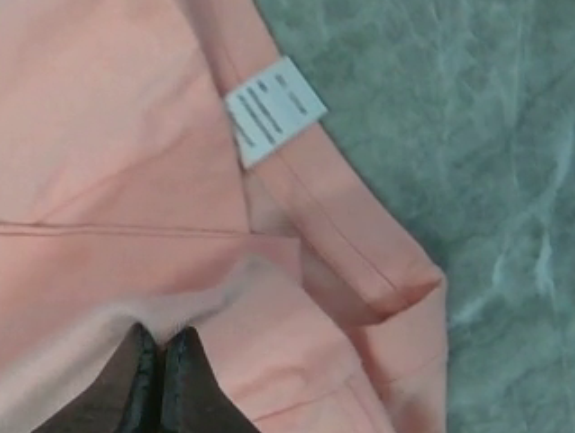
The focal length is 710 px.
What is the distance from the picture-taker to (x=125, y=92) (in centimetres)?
25.4

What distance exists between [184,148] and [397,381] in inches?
4.40

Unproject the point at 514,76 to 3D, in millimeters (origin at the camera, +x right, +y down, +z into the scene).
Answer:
(78, -48, 261)

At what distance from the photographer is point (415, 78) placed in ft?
0.853

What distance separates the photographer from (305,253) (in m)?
0.262

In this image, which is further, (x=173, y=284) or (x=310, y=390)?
(x=173, y=284)

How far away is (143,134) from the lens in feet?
0.839

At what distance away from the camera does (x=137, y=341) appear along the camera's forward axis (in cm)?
12.8

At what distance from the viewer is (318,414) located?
0.786ft

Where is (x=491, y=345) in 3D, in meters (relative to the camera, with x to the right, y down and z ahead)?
(0.073, 0.047, 0.266)

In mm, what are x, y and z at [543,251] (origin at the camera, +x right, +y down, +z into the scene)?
(90, 13, 265)

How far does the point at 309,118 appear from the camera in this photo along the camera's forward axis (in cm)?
25.8

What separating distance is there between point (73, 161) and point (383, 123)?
0.371ft

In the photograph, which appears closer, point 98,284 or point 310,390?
point 310,390

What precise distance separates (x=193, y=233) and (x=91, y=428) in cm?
17.4

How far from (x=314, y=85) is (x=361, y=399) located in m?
0.111

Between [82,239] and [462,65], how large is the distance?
0.490ft

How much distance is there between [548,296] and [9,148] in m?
0.203

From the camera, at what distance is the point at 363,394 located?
0.243 meters

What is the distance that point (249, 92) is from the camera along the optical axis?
256 millimetres

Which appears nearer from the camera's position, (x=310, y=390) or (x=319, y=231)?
(x=310, y=390)
